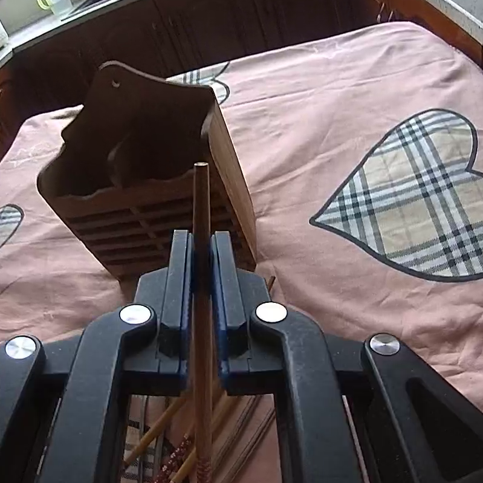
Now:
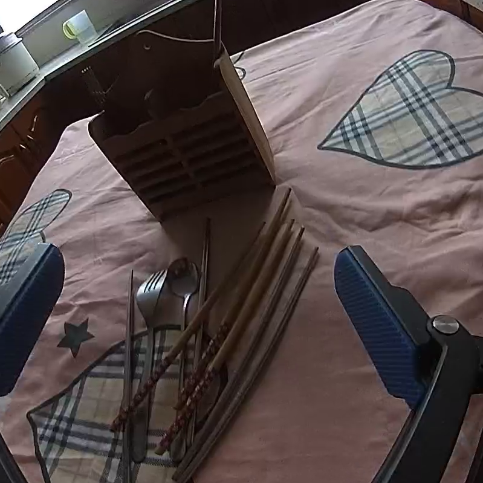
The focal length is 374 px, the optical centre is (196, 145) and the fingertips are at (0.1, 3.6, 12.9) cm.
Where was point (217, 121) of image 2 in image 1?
[195, 199]
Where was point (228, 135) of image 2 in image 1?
[208, 213]
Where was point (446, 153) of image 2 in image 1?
[459, 263]
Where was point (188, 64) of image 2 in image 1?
[164, 108]
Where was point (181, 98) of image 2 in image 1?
[153, 155]
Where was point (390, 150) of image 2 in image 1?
[395, 245]
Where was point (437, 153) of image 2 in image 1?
[448, 262]
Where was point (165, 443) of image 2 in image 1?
out of view
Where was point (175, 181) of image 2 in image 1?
[138, 249]
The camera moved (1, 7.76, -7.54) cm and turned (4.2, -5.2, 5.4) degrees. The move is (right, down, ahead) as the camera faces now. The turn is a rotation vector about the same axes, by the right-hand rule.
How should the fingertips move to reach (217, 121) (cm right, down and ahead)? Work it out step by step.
Match in image 1: (195, 199)
Lens distortion: small
With the camera's turn undone = (195, 199) rotated by (-4.2, 5.2, -5.4) degrees = (236, 226)
Parallax in y = 226 − 121 = 105 px
Pixels from centre = 226 − 145 = 81 px
Depth = (focal length × move down − pixels from centre × move ahead) ÷ parallax = (374 × 7.76 − 81 × (-7.54)) ÷ 105 = (2902.24 − (-610.74)) ÷ 105 = 3512.98 ÷ 105 = 33.5 cm
Right of the camera = (x − centre x) × depth ÷ focal length = (217 − 196) × 33.5 ÷ 374 = 1.9 cm
Down from the camera = (y − centre y) × depth ÷ focal length = (121 − 145) × 33.5 ÷ 374 = -2.1 cm
Offset = (right, down, depth) − fingertips = (1.9, -2.1, 33.5) − (0.1, 3.6, 12.9) = (1.8, -5.7, 20.6) cm
Between the fingers? no
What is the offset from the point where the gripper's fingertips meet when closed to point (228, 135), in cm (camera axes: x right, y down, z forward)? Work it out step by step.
Match in image 1: (208, 213)
Lens distortion: small
With the camera's turn undone = (208, 213) rotated by (-4.2, 5.2, -5.4) degrees = (250, 239)
Parallax in y = 239 − 135 = 104 px
Pixels from centre = 239 − 145 = 94 px
Depth = (focal length × move down − pixels from centre × move ahead) ÷ parallax = (374 × 7.76 − 94 × (-7.54)) ÷ 104 = (2902.24 − (-708.76)) ÷ 104 = 3611 ÷ 104 = 34.7 cm
Right of the camera = (x − centre x) × depth ÷ focal length = (228 − 196) × 34.7 ÷ 374 = 3.0 cm
Down from the camera = (y − centre y) × depth ÷ focal length = (135 − 145) × 34.7 ÷ 374 = -0.9 cm
Offset = (right, down, depth) − fingertips = (3.0, -0.9, 34.7) − (0.1, 3.6, 12.9) = (2.9, -4.5, 21.8) cm
Between the fingers? no
